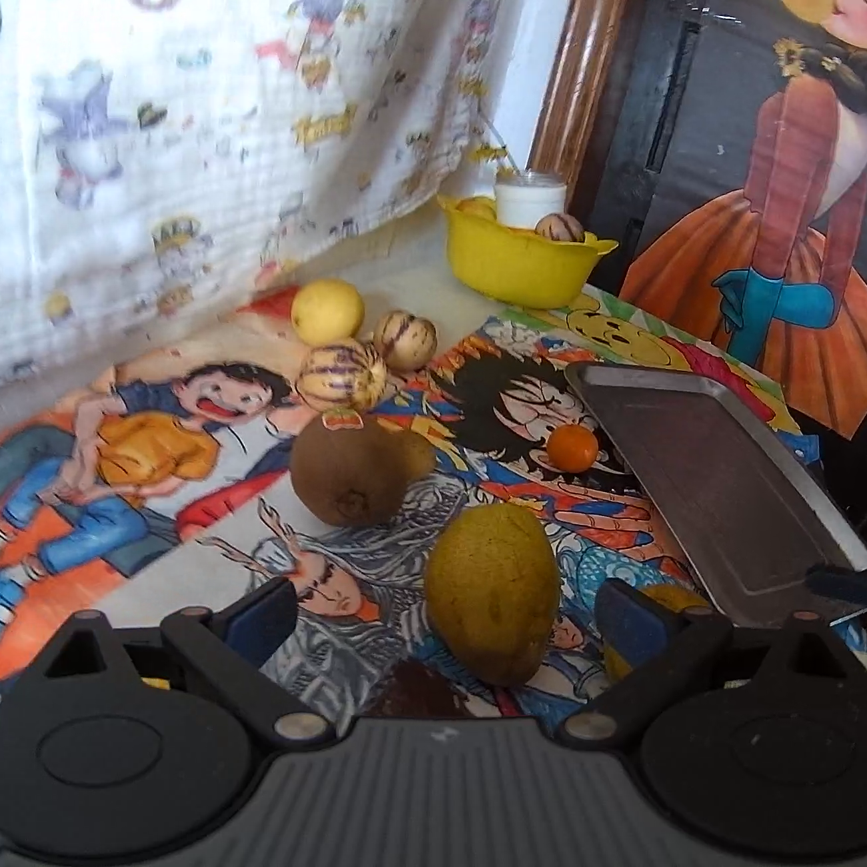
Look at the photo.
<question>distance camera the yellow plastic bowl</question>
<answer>501 mm.</answer>
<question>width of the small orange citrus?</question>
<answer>35 mm.</answer>
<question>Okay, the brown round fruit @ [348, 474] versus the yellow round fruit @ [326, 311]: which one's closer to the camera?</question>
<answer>The brown round fruit.</answer>
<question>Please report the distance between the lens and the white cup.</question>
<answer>480 mm.</answer>
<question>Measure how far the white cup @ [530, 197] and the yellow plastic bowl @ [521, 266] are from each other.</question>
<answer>81 mm.</answer>
